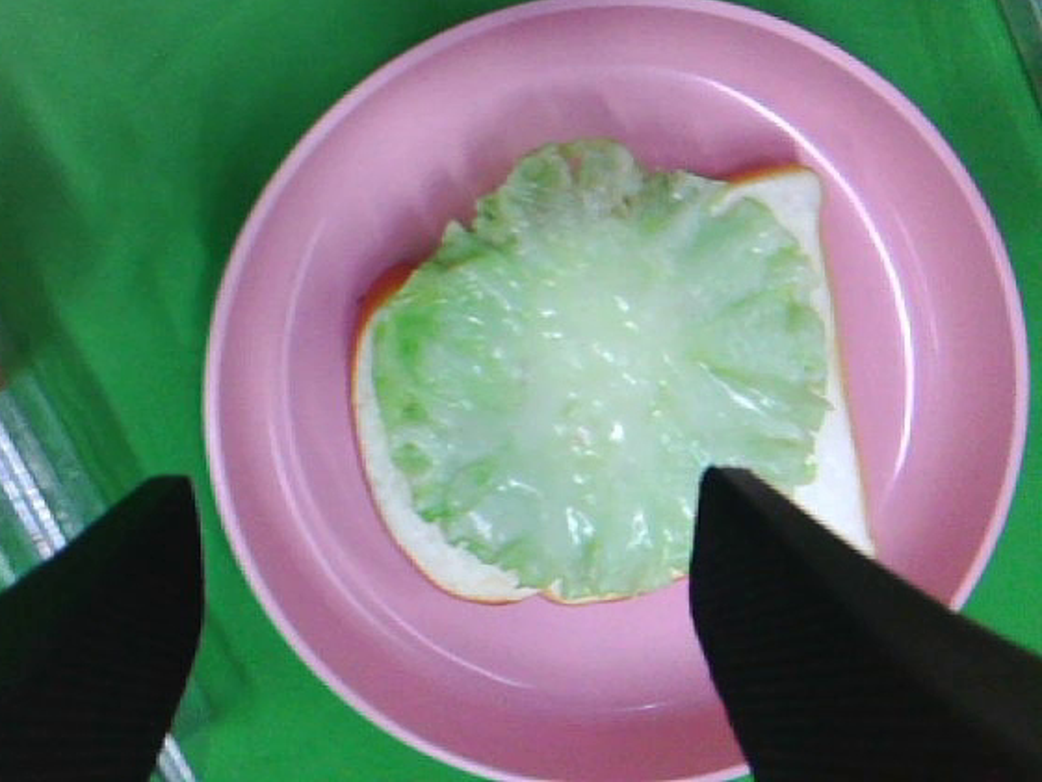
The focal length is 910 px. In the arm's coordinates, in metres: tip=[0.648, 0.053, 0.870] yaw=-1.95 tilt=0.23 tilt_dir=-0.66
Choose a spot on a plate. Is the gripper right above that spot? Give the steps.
Plate: pixel (528, 690)
Going straight down, the gripper lands at: (407, 356)
Offset right in the image ≈ 0.037 m
Offset up in the image ≈ -0.099 m
Image right, in the arm's axes = (cos(yaw), sin(yaw)) = (cos(-1.95), sin(-1.95)) = (-0.370, -0.929)
Image up, in the arm's axes = (-sin(yaw), cos(yaw)) = (0.929, -0.370)
Move = offset right · image right + offset up · image up = 0.037 · (-0.370, -0.929) + (-0.099) · (0.929, -0.370) = (-0.106, 0.002) m
New position = tip + move = (0.648, 0.053) + (-0.106, 0.002) = (0.542, 0.055) m
Length of the move = √((-0.106)² + 0.002²) = 0.106 m
Lined up (within 0.02 m)? 0.106 ≥ 0.02, so no
